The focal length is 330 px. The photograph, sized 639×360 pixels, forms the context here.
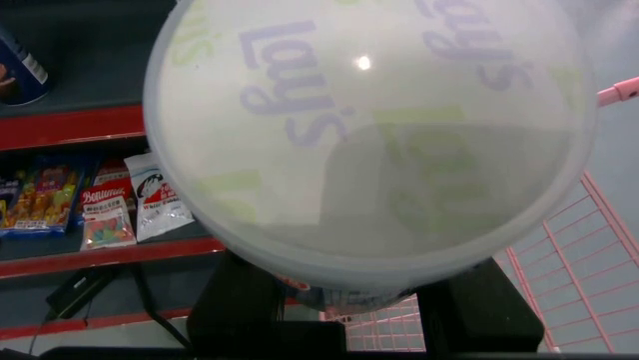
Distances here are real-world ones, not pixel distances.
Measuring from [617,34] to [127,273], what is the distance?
284.0 centimetres

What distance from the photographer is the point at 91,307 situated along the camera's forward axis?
1107 mm

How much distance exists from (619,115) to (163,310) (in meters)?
2.171

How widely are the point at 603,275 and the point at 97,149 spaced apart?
1.726 m

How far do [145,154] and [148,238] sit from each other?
0.216 m

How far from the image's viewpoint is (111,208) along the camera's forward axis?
78.5 cm

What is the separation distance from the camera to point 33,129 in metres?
0.423

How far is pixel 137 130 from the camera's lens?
1.410 feet

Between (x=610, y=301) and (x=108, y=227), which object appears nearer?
(x=108, y=227)

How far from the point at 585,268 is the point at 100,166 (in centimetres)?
165.3

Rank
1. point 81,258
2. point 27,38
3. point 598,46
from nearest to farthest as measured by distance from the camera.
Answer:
point 27,38 → point 81,258 → point 598,46

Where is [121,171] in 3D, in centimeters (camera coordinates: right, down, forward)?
(-50.6, -2.6, 85.0)

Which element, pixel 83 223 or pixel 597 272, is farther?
pixel 597 272

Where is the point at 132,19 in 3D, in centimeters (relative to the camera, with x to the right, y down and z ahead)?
(-30.7, -27.1, 54.5)

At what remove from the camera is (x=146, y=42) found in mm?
500

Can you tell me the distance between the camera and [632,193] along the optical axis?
1.357 metres

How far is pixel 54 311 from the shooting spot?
1070 mm

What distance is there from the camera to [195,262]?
1143 mm

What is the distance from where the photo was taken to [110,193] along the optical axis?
79.4cm

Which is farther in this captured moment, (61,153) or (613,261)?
(613,261)

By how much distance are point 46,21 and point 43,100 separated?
230mm

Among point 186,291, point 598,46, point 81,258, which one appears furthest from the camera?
point 598,46

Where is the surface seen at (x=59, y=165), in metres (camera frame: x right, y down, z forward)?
(-0.675, -0.042, 0.862)
